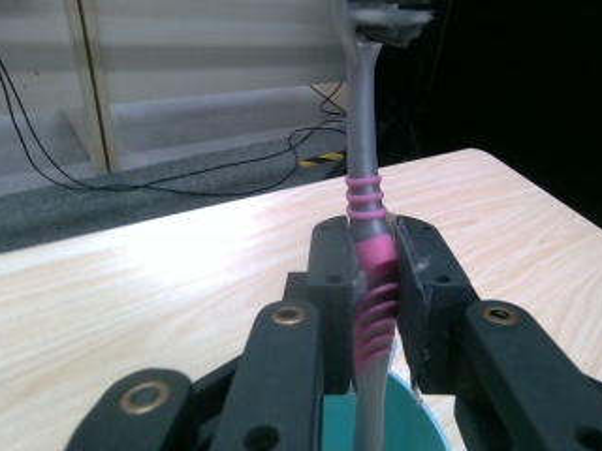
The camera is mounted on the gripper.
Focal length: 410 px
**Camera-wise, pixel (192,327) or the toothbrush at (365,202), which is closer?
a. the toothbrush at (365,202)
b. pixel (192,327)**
a.

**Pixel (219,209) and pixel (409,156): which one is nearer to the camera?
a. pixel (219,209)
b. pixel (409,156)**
a.

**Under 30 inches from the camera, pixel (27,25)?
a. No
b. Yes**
a.

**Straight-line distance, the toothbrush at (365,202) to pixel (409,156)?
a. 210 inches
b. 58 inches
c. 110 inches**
b.

